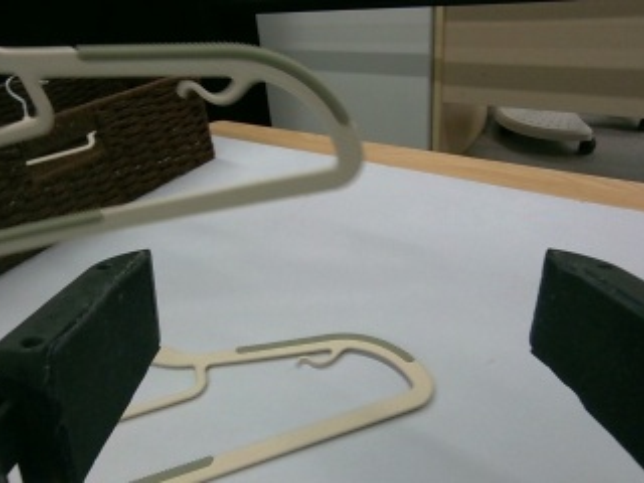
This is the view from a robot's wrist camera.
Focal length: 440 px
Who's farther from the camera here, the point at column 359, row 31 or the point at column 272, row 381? The point at column 359, row 31
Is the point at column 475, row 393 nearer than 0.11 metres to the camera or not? No
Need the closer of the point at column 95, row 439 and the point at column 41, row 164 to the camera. The point at column 95, row 439
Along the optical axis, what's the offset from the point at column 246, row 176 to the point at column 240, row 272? -0.157 metres
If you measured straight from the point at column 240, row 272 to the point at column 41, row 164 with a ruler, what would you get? 0.230 metres
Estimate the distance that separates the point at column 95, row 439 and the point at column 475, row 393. 0.234 metres
